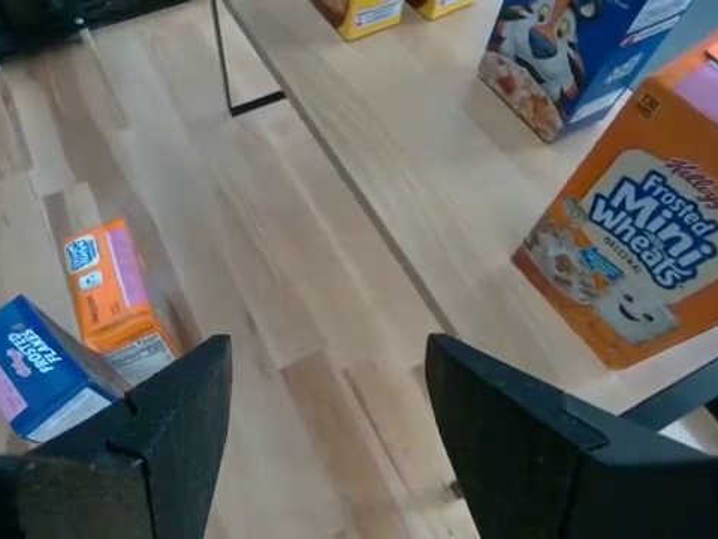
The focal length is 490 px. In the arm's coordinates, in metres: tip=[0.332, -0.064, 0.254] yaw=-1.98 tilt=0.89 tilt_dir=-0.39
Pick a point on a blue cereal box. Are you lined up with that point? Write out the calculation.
Blue cereal box: pixel (570, 47)
Going straight down, the gripper lands at: (317, 488)
Offset right in the picture ≈ 0.132 m
Offset up in the picture ≈ 0.185 m
Picture right, in the arm's axes = (cos(yaw), sin(yaw)) = (cos(-1.98), sin(-1.98)) = (-0.398, -0.917)
Picture up, in the arm's axes = (-sin(yaw), cos(yaw)) = (0.917, -0.398)
Move = offset right · picture right + offset up · picture up = 0.132 · (-0.398, -0.917) + 0.185 · (0.917, -0.398) = (0.117, -0.195) m
New position = tip + move = (0.332, -0.064) + (0.117, -0.195) = (0.449, -0.259) m
Distance to move = √(0.117² + (-0.195)²) = 0.227 m
Lined up (within 0.02 m)? 0.227 ≥ 0.02, so no
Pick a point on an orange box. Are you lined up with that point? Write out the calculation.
Orange box: pixel (124, 334)
Going straight down, the gripper lands at: (317, 488)
Offset right in the picture ≈ -0.106 m
Offset up in the picture ≈ 0.066 m
Picture right, in the arm's axes = (cos(yaw), sin(yaw)) = (cos(-1.98), sin(-1.98)) = (-0.398, -0.917)
Picture up, in the arm's axes = (-sin(yaw), cos(yaw)) = (0.917, -0.398)
Move = offset right · picture right + offset up · picture up = -0.106 · (-0.398, -0.917) + 0.066 · (0.917, -0.398) = (0.103, 0.071) m
New position = tip + move = (0.332, -0.064) + (0.103, 0.071) = (0.435, 0.007) m
Distance to move = √(0.103² + 0.071²) = 0.125 m
Lined up (within 0.02 m)? 0.125 ≥ 0.02, so no
